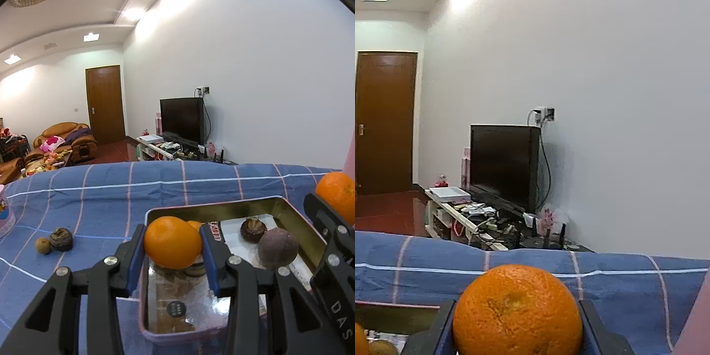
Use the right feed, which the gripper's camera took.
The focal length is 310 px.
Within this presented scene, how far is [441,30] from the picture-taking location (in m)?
3.425

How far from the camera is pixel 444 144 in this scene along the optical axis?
317.1 centimetres

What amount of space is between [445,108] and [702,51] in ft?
8.926

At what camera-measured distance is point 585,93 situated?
1.442 metres

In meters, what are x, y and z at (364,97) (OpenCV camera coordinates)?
(-2.287, -1.211, 3.708)

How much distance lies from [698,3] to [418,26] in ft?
13.682

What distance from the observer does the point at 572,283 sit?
0.910ft

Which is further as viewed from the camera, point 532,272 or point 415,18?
point 415,18

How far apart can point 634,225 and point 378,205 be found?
3248 millimetres

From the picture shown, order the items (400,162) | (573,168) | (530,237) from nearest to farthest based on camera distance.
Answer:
(530,237) < (573,168) < (400,162)

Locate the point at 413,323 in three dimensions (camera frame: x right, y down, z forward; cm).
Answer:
(-9.9, 11.9, 21.9)

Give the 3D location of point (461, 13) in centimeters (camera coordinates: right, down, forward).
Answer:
(-70.7, -177.8, 285.4)

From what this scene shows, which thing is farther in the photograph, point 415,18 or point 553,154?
point 415,18

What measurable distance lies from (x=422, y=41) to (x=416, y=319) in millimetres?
4668

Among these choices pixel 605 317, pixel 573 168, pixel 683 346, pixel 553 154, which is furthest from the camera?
pixel 553 154

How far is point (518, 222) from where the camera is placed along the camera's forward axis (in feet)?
5.075

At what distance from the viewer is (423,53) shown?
13.403 feet

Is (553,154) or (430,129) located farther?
(430,129)

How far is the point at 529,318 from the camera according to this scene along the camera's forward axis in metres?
0.086

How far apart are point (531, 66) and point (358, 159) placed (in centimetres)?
310.6

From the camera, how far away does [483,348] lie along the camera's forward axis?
3.20 inches

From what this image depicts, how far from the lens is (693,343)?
188mm

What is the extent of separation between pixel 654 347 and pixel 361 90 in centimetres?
445.4
